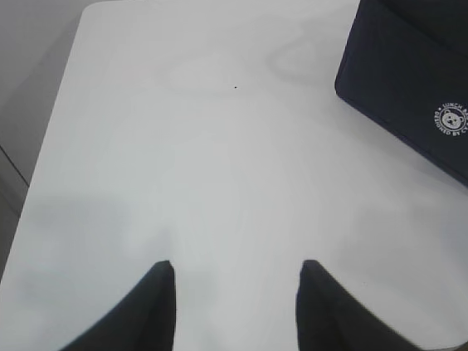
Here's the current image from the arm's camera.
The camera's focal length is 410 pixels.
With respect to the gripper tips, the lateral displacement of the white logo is 18.9 cm to the right.
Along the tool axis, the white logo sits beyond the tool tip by 25.2 cm.
